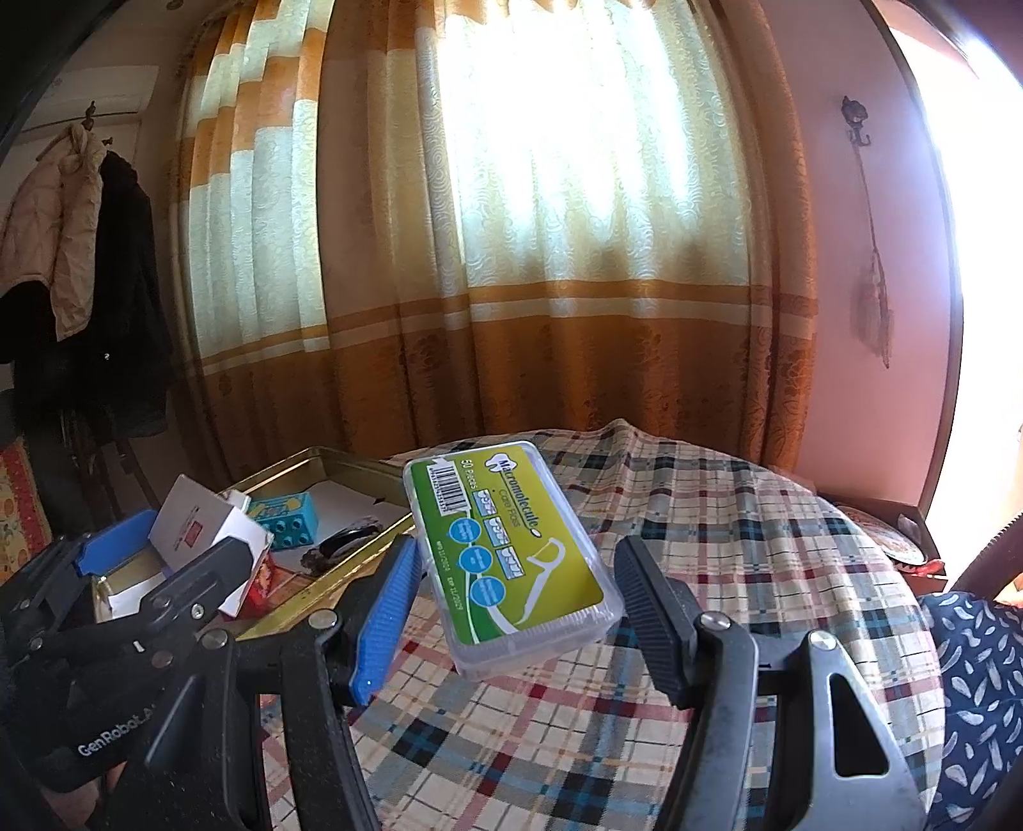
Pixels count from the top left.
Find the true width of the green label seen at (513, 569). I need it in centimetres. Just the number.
4.1

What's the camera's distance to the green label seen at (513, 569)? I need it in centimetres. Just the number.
10.7

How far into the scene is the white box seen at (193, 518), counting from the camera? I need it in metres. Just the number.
0.122

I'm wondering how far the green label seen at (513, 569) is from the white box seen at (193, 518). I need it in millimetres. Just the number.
137

